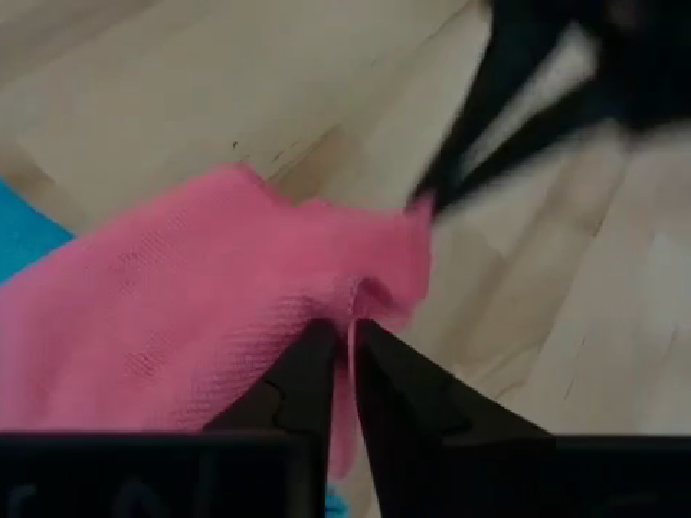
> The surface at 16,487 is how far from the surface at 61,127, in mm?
Around 211 millimeters.
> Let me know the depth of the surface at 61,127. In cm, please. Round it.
I'd say 20 centimeters.
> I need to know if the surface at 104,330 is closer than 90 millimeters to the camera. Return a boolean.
False
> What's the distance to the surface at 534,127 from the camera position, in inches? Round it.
Somewhere near 5 inches.
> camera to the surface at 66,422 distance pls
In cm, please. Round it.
14 centimeters, roughly.
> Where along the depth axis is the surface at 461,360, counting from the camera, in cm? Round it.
27 centimeters, roughly.
